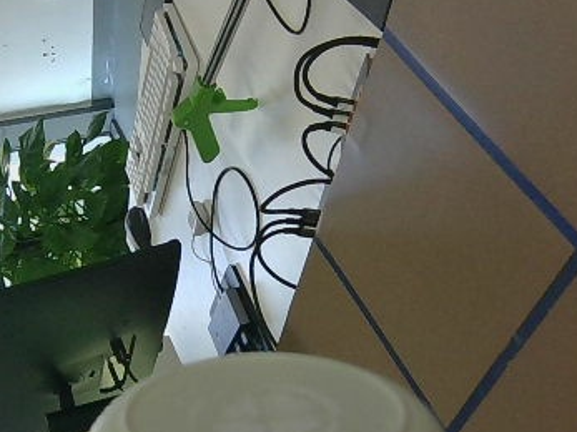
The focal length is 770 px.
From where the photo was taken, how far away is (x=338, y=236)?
2.495 ft

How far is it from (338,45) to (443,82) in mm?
196

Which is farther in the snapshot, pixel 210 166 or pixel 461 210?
pixel 210 166

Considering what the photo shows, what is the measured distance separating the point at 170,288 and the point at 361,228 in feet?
1.38

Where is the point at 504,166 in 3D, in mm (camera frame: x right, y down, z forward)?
(146, -33, 544)

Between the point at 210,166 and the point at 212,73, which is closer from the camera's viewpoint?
the point at 212,73

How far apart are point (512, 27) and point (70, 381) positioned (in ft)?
2.74

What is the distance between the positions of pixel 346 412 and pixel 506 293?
472 mm

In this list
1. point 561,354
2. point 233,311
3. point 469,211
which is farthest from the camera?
point 233,311

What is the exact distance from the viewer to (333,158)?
0.79 meters

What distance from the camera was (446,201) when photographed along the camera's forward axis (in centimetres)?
60.5

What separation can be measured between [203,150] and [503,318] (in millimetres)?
558

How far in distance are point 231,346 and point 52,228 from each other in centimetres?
185.3

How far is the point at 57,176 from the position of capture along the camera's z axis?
9.404 ft

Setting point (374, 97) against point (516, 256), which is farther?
point (374, 97)

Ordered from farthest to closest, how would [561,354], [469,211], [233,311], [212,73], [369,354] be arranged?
[233,311] → [212,73] → [369,354] → [469,211] → [561,354]

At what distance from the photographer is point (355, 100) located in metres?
0.75

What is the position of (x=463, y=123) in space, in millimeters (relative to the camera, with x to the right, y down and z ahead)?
(125, -66, 572)

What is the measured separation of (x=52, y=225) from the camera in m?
2.87

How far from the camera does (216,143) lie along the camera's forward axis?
1042 mm

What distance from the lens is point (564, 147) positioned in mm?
497

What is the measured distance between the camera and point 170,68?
1.18m

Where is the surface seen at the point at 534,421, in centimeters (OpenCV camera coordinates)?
(17.7, 14.9, 57.2)
